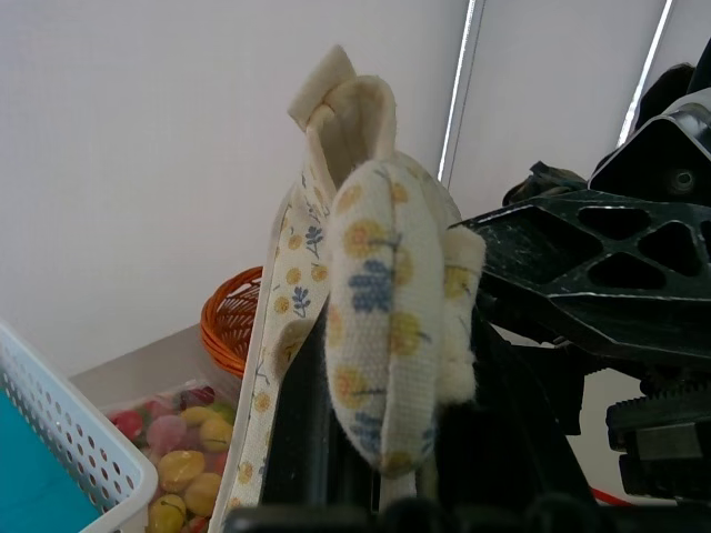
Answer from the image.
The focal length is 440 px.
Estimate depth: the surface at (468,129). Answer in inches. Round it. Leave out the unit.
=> 44
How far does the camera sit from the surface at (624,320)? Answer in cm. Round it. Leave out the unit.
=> 8
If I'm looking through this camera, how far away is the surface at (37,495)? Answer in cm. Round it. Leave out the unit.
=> 25
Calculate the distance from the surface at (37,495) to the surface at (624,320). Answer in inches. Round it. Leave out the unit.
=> 13
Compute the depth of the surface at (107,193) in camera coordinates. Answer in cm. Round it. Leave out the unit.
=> 47
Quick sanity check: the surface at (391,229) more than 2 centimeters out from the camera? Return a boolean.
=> true
